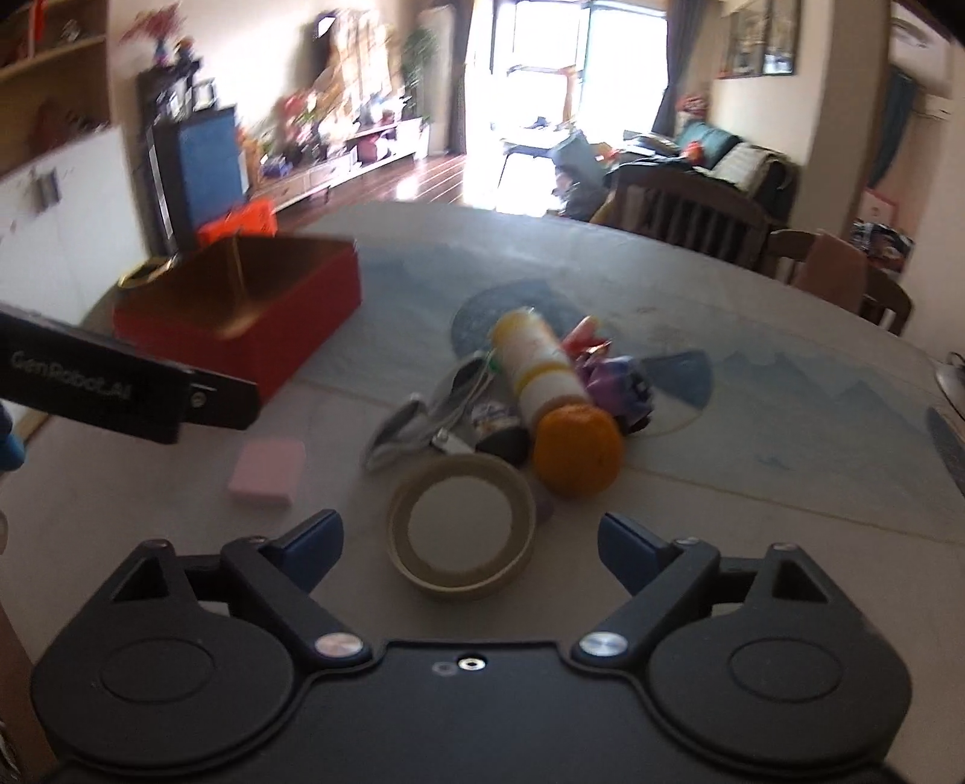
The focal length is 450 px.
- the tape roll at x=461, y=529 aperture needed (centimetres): 6.6
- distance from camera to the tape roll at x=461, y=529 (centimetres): 20.0
